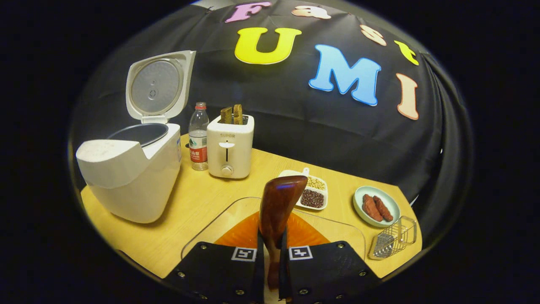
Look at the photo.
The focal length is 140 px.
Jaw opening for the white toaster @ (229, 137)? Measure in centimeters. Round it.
Probably around 11 cm.
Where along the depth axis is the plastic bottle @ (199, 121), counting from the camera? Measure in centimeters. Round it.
Approximately 31 cm.
